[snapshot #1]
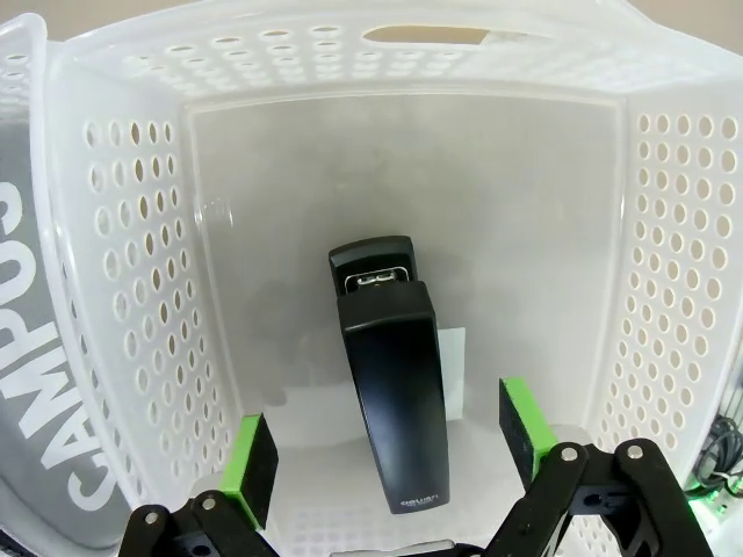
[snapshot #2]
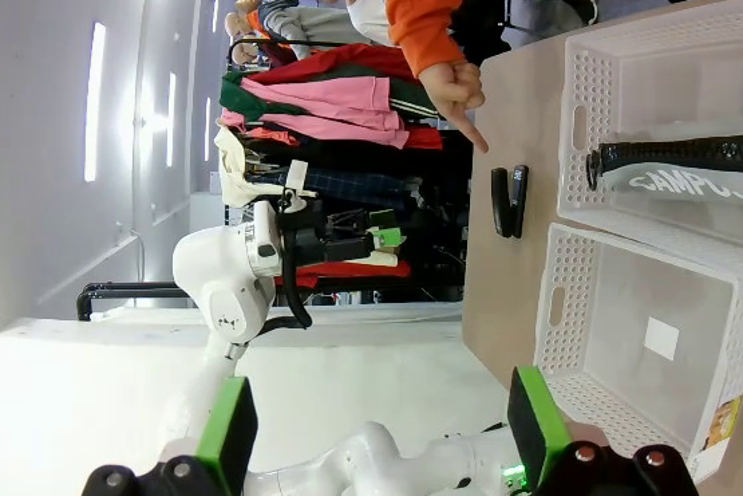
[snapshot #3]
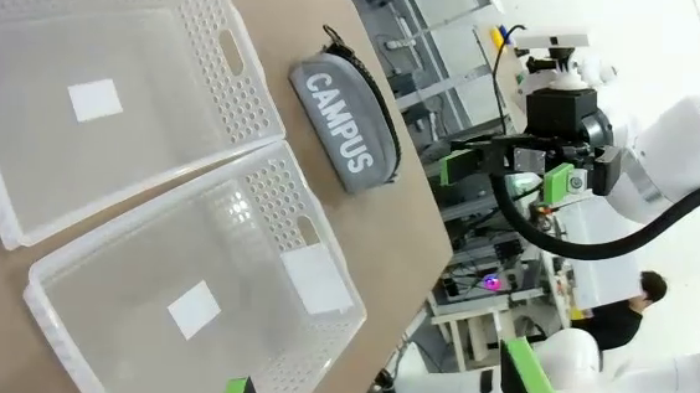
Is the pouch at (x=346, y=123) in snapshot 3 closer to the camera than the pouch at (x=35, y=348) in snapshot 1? No.
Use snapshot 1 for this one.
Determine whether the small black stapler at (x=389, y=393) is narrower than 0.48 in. No.
